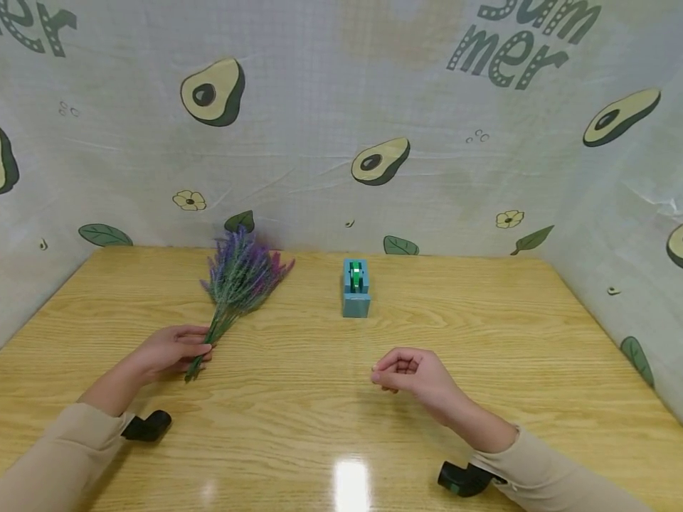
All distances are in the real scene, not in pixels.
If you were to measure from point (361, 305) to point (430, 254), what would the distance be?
1.013 feet

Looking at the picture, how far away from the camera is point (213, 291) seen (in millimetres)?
564

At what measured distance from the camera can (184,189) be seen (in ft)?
1.942

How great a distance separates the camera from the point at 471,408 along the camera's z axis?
349 millimetres

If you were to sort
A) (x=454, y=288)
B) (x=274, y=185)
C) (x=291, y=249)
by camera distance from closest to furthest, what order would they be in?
(x=274, y=185) → (x=454, y=288) → (x=291, y=249)

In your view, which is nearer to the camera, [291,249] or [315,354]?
[315,354]

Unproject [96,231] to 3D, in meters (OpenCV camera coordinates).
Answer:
(-0.505, -0.057, 0.671)

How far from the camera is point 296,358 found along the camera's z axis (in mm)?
509

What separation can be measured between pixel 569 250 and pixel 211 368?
726 mm

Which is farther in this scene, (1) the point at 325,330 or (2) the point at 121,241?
(2) the point at 121,241

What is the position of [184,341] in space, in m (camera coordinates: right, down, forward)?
(-0.234, 0.141, 0.485)

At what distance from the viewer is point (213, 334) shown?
0.516 m

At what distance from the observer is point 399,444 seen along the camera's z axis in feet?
1.360

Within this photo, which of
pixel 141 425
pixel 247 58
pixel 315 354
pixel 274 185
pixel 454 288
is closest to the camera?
pixel 141 425

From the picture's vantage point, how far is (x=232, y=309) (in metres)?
0.556

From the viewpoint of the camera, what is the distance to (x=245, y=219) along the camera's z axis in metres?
0.656

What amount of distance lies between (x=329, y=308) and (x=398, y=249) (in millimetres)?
236

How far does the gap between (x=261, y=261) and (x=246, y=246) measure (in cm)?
4.8

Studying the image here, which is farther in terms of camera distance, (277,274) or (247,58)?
(277,274)

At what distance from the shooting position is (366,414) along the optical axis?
1.463 ft

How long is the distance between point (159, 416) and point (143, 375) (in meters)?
0.060

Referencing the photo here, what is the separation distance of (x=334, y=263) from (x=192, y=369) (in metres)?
0.355

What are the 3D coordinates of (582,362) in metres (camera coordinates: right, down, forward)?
(0.400, 0.196, 0.538)
